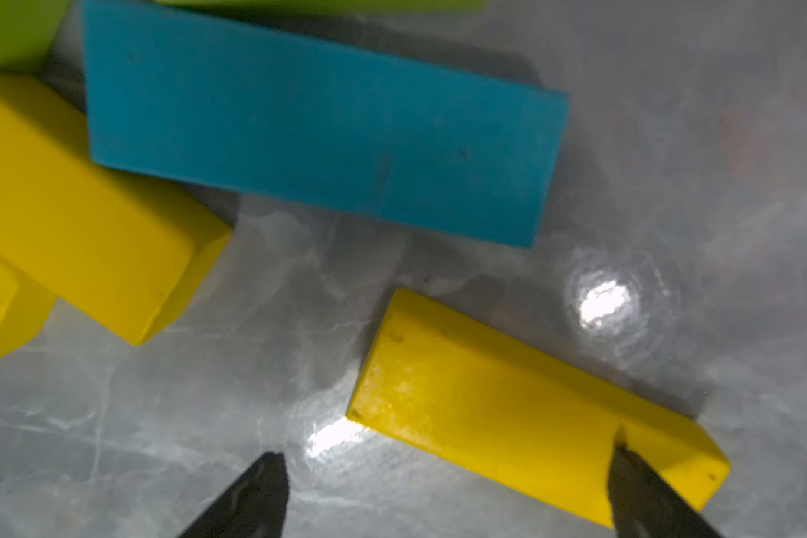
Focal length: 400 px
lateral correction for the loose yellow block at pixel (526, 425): right
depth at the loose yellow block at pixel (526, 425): 3.7 inches
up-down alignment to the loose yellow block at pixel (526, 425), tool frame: up: 0.4 inches
